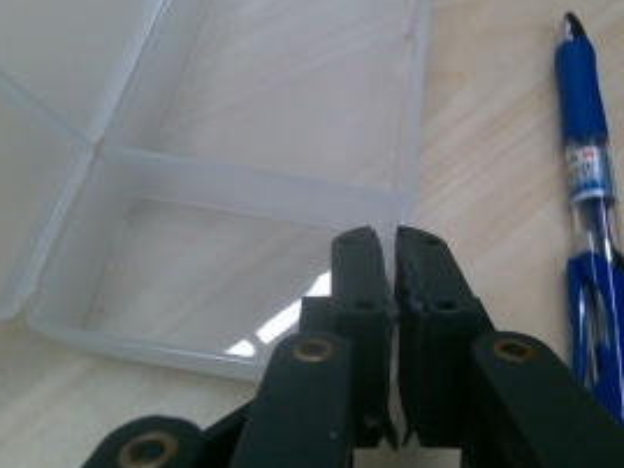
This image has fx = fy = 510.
**How far into the scene is the pen at (595, 205), counting from the camera?**
129 mm.

**How far into the scene is the case at (191, 170), counting from the camera?**
132 mm.

**How far into the scene is the spot at pixel (214, 163), counting from the camera?**
135 mm.

**How far into the scene is the spot at pixel (592, 89), counting from the camera?**
146 mm.

**How far into the scene is the spot at pixel (274, 68), counting from the camera?**
155 mm.

